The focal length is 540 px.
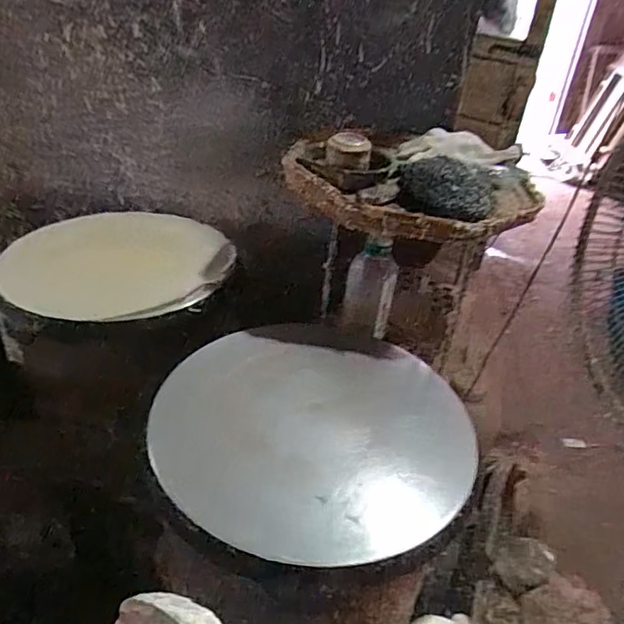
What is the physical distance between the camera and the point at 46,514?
1.042m

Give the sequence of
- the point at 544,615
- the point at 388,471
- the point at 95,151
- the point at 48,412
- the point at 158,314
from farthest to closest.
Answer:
the point at 544,615 → the point at 95,151 → the point at 48,412 → the point at 158,314 → the point at 388,471

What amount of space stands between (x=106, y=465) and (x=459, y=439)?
679 mm

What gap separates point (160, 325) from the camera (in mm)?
828

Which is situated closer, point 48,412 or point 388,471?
point 388,471

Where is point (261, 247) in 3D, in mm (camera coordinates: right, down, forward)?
(-116, -147, 1248)

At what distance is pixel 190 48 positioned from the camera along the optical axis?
103.3 centimetres

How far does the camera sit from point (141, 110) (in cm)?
111.7

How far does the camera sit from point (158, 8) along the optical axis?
101.0cm

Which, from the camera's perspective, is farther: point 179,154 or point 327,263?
point 179,154

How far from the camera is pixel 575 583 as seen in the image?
4.506 ft

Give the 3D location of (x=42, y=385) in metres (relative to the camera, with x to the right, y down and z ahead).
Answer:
(-0.463, 0.126, 0.935)

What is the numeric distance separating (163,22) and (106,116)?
239mm

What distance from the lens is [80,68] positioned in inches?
43.28

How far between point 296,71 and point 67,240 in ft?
1.766

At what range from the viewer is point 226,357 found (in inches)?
29.55

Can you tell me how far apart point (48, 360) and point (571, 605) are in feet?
4.348

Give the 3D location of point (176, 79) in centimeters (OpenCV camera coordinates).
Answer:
(-26.6, -45.5, 106.8)

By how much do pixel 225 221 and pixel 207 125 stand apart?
208 mm

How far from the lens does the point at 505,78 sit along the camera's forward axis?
243.3 cm

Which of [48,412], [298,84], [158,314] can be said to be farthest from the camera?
[298,84]

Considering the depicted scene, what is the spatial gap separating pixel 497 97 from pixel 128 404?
2303mm

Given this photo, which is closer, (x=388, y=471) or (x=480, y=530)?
(x=388, y=471)
